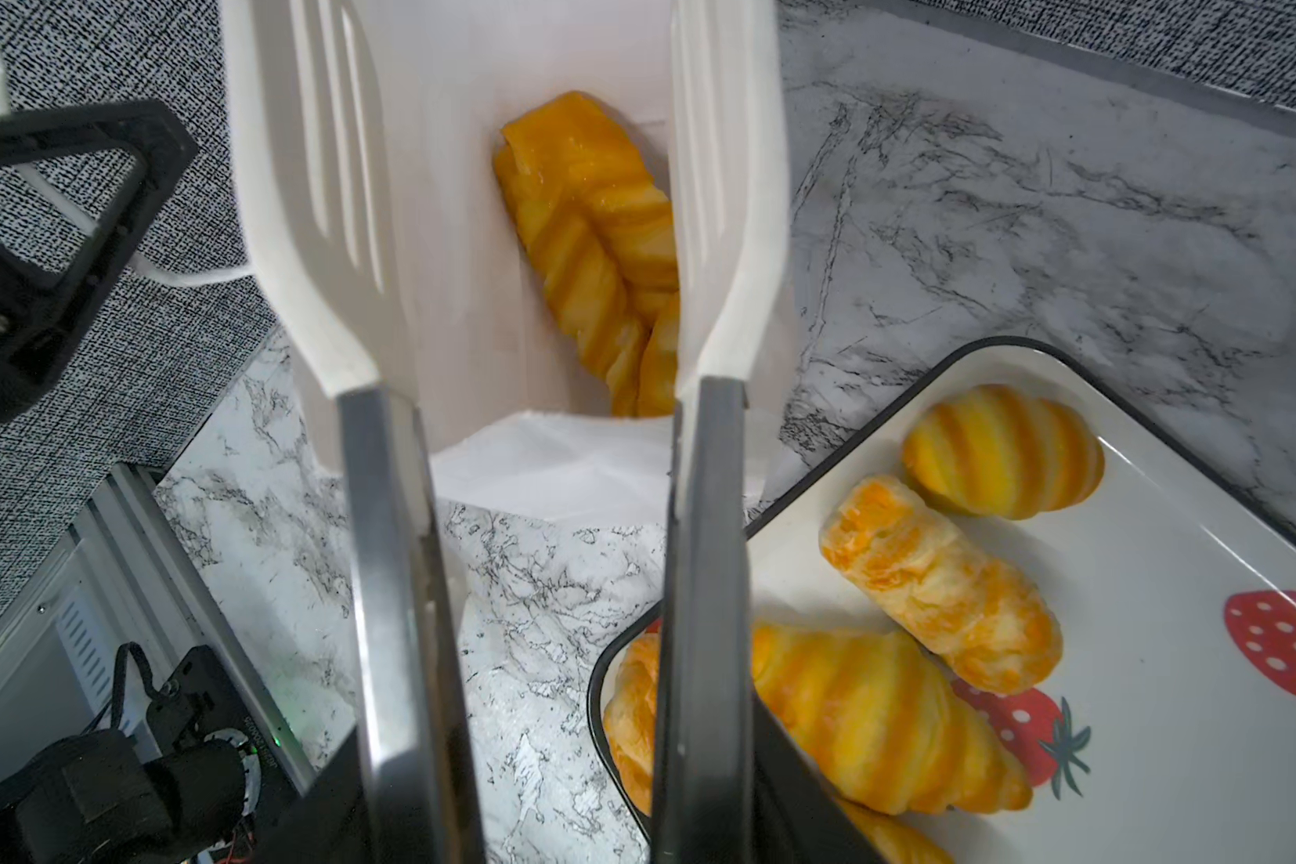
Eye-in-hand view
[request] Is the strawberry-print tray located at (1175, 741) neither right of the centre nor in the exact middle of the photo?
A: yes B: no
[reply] B
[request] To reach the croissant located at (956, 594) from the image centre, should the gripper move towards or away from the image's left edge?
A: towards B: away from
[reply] B
